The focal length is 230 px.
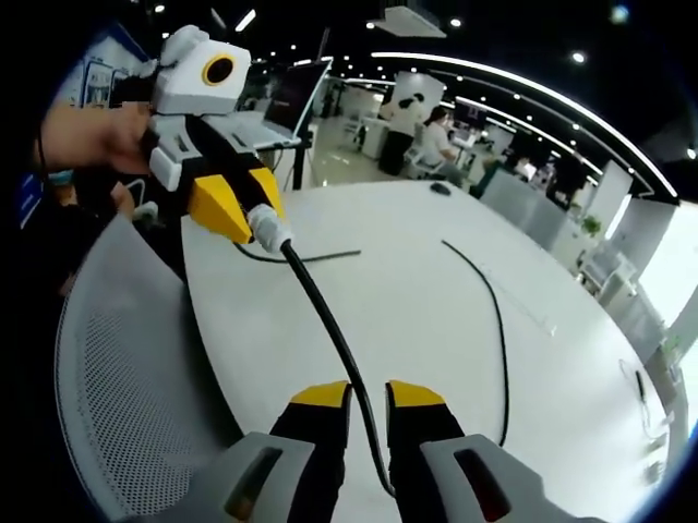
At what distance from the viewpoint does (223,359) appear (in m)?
0.24

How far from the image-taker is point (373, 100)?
437.6 cm

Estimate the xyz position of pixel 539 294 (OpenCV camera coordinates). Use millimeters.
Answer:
(522, 69, 519)

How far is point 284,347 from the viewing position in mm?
277

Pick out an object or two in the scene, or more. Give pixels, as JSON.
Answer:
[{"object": "mesh chair", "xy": [131, 382]}, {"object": "cable", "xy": [327, 315]}]

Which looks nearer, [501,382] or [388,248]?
[501,382]

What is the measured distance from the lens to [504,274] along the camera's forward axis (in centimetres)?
54.4

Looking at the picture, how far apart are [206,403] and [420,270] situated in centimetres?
43.8

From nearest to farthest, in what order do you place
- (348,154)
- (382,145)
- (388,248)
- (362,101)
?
(388,248)
(382,145)
(348,154)
(362,101)

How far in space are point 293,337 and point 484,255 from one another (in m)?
0.55

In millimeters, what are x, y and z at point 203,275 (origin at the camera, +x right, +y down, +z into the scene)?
(-263, 7, 325)

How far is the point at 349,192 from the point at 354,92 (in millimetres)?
5387

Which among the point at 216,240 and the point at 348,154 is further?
the point at 348,154

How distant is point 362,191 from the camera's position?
0.71 metres

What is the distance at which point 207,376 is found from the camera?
0.22 m

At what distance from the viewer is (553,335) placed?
1.318 feet

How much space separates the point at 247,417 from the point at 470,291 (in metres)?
0.46

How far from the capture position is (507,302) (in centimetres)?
45.4
